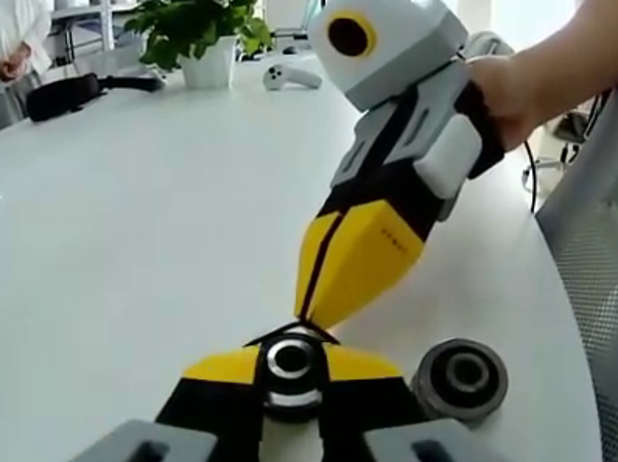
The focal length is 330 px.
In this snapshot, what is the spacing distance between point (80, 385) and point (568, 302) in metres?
0.287

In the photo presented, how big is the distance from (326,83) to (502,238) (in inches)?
24.80

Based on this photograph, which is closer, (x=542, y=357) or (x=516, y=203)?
(x=542, y=357)

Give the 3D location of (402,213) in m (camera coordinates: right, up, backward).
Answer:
(0.034, 0.006, -0.115)

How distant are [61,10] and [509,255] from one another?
8.216ft

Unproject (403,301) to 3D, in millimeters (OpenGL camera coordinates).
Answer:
(54, -40, -179)

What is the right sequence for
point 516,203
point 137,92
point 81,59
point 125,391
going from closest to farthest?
point 125,391
point 516,203
point 137,92
point 81,59

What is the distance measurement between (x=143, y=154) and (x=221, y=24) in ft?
1.454

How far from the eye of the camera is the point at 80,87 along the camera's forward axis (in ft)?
2.162

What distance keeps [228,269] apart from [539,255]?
0.223 metres

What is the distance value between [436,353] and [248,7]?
79.5cm

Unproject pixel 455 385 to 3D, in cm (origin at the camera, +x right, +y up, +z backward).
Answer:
(5.8, -6.3, -11.2)

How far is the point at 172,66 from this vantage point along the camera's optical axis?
2.122ft

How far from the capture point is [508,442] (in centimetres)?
10.2

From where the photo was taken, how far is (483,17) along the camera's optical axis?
13.192ft

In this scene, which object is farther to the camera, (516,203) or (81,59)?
(81,59)

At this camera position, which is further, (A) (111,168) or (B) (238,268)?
(A) (111,168)

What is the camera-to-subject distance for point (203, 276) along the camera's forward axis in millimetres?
195

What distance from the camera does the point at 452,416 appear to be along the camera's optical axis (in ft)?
0.343

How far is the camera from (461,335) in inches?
6.11

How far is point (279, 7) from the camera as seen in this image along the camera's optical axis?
468.9 centimetres

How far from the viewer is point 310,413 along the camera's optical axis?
0.125 metres

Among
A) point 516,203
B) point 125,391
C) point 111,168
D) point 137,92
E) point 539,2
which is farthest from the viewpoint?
point 539,2
